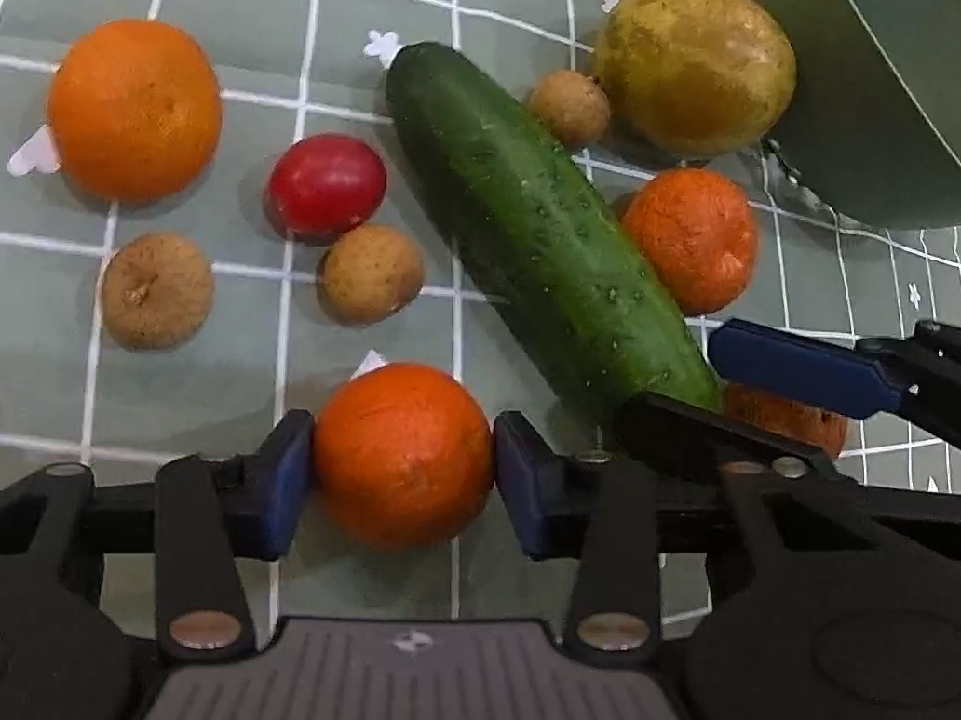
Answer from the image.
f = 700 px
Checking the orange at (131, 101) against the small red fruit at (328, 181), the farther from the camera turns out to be the small red fruit.
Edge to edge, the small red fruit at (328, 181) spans 3 centimetres.
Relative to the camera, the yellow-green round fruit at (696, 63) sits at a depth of 19 centimetres.
